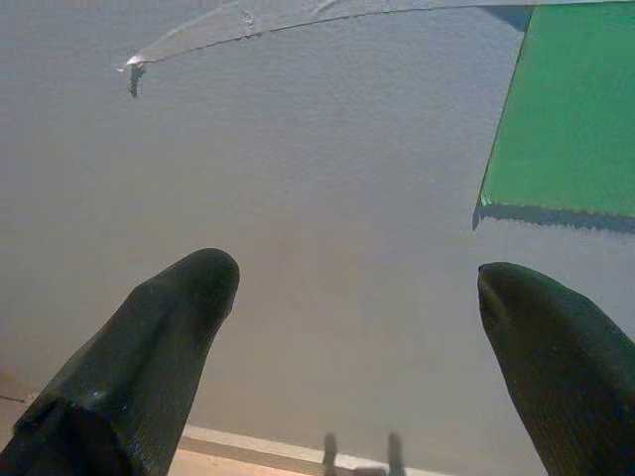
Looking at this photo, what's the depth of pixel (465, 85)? 18.7 centimeters
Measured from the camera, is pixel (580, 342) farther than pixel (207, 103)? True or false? False
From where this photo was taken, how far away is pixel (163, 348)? 6.7 centimeters
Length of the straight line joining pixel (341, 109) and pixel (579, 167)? 12.5 centimeters
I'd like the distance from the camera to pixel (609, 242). 23.7 centimeters
